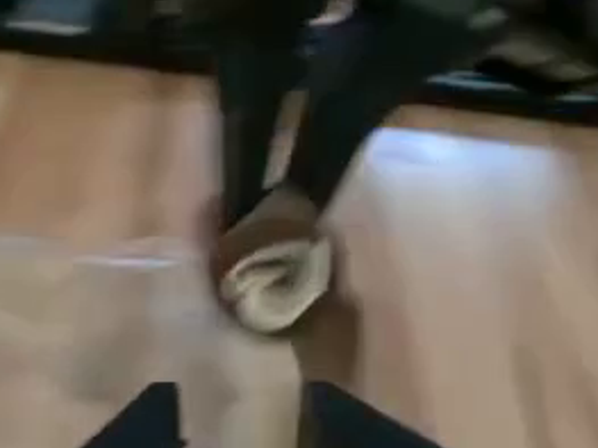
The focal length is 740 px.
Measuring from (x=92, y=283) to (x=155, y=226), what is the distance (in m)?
0.060

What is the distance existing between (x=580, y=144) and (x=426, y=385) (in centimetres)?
28.7

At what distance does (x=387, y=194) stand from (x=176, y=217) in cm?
14.0

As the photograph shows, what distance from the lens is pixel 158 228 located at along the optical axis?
1.376ft

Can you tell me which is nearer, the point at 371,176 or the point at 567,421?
the point at 567,421

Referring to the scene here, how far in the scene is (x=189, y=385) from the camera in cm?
33.7

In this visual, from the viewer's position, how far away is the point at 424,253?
1.472 ft

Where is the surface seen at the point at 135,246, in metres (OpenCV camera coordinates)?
(-0.092, 0.012, 0.403)

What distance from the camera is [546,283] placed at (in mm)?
451

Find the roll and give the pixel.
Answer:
(276,278)

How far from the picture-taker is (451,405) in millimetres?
363

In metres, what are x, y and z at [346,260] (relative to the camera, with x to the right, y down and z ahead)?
(0.025, 0.021, 0.432)

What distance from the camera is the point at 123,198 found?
0.434m

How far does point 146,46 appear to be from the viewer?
1.811ft

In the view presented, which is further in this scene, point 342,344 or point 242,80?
point 342,344

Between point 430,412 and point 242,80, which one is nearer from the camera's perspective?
point 242,80

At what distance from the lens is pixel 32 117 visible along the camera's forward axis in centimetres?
48.2
